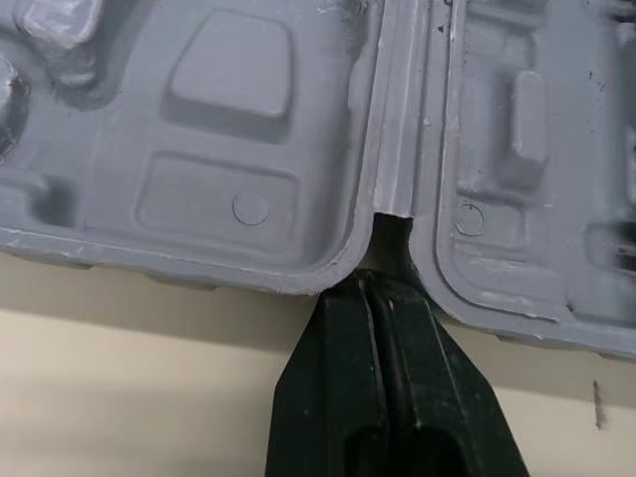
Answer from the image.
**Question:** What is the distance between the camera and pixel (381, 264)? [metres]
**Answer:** 0.10 metres

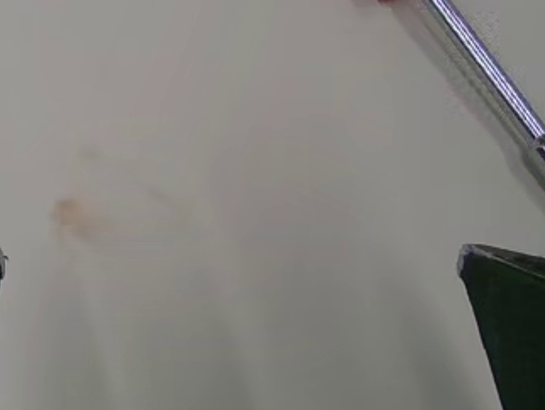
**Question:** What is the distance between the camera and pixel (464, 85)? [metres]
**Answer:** 0.19 metres

